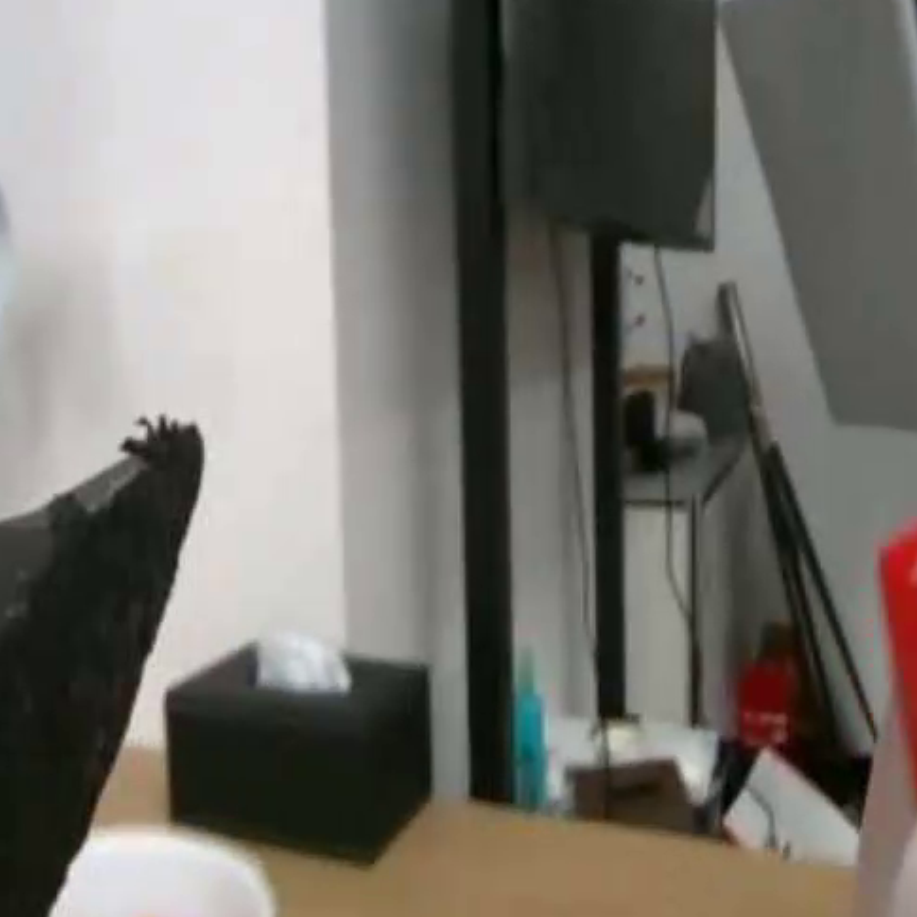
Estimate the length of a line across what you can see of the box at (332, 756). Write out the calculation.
Physical size ~ 22.5 cm
Opposite edges: (166, 741), (430, 766)
Apparent size = sqrt((430 - 166)**2 + (766 - 741)**2) = 265 px
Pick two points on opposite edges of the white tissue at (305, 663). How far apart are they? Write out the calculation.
Physical size ~ 8.0 cm
Opposite edges: (258, 663), (345, 663)
Apparent size = 345 - 258 = 87 px
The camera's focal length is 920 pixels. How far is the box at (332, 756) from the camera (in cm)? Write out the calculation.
Distance = focal length * physical size / apparent size = 920 * 22.5 / 265 = 78.1 cm
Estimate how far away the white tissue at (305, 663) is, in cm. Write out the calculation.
Distance = focal length * physical size / apparent size = 920 * 8.0 / 87 = 84.6 cm
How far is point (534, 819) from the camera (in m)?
0.814
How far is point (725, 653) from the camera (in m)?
2.406
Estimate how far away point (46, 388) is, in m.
0.974
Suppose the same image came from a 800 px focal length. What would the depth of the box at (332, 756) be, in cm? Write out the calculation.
Distance = focal length * physical size / apparent size = 800 * 22.5 / 265 = 67.9 cm
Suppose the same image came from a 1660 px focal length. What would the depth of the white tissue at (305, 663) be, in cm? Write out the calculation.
Distance = focal length * physical size / apparent size = 1660 * 8.0 / 87 = 152.6 cm
